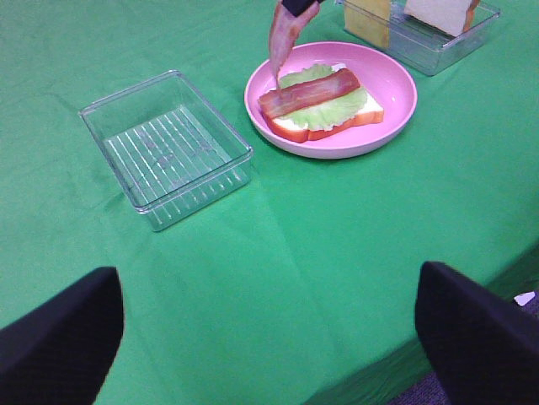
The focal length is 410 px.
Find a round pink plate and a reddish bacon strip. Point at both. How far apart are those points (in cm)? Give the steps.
Round pink plate: pixel (381, 73), depth ≈ 55.7 cm
Reddish bacon strip: pixel (280, 101), depth ≈ 51.2 cm
Offset across the image ≈ 14.3 cm
Depth offset = 55.7 - 51.2 = 4.5 cm
Distance = √(offset across the image² + depth offset²) = √(14.3² + 4.5²) = 15.0 cm
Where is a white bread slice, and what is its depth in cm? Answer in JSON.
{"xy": [451, 16], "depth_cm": 60.8}
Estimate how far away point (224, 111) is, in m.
0.556
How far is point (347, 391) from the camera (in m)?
0.346
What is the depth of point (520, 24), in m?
0.637
